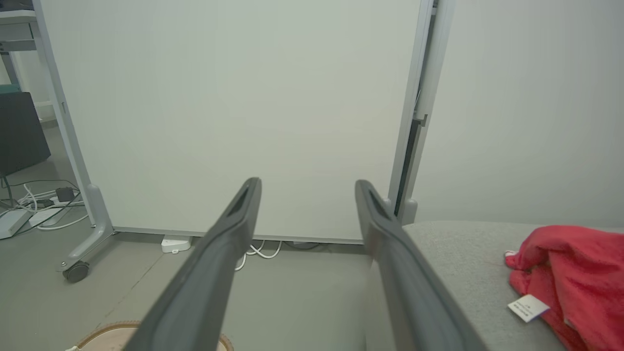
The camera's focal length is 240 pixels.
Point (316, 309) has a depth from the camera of 0.658 metres.
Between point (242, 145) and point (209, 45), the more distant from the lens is point (242, 145).
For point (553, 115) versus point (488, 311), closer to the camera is point (488, 311).
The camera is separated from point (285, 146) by 0.690 metres.
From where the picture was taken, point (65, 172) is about 1.409 metres away.
